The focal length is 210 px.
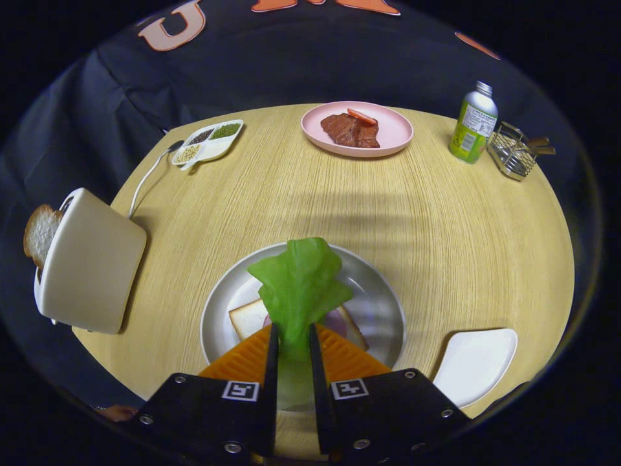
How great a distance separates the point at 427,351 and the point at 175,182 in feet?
1.675

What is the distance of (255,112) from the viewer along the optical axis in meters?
0.467

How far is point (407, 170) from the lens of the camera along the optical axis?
0.290m

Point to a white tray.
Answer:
(477, 362)

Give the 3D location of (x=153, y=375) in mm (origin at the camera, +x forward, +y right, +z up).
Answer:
(168, -218, -232)

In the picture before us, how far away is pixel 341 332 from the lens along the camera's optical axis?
171mm

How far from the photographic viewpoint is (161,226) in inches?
11.74

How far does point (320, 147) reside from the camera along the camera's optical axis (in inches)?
13.39

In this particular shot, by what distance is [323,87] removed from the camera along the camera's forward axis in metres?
0.447

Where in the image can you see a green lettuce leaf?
(300, 285)

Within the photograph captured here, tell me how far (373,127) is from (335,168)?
130 mm

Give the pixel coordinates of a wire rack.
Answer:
(512,152)

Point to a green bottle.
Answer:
[473, 123]

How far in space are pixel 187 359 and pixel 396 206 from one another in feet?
1.150

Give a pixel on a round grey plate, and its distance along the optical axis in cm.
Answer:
(376, 304), 19.0 cm

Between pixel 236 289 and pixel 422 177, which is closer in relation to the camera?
pixel 236 289

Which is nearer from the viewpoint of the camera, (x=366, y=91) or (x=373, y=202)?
(x=373, y=202)

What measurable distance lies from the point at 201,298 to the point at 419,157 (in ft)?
1.330

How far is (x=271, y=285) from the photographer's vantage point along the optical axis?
6.27 inches

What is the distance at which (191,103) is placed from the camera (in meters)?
0.584

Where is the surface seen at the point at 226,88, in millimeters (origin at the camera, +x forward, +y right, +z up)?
(500, -259, 551)

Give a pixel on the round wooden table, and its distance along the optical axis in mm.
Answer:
(454,226), 232 mm
